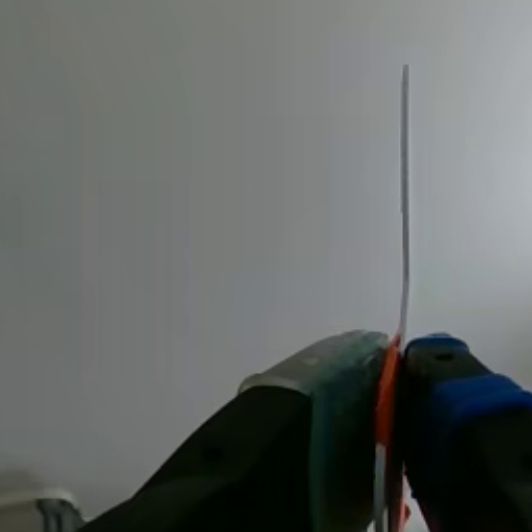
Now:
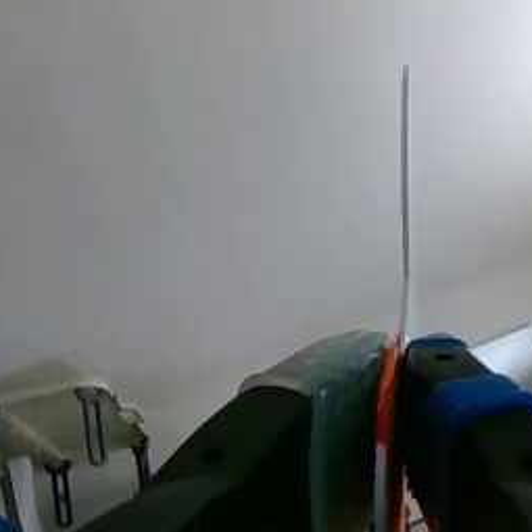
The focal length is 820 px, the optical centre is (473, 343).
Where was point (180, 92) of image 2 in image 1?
[184, 202]
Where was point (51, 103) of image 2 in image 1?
[50, 205]
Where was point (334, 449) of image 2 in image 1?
on the gripper
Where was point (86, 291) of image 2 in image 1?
[62, 397]
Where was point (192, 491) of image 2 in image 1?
on the gripper
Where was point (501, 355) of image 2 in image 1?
hidden
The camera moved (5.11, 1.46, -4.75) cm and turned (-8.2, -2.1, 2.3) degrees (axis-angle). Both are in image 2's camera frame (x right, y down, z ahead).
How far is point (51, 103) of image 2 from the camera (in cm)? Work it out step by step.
Same point in image 1: (50, 205)
Lens distortion: too large to triangulate
Depth ≈ 126.0 cm
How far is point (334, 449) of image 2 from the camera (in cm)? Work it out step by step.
Same point in image 1: it moves with the camera, so can't triangulate
Depth ≈ 10.3 cm
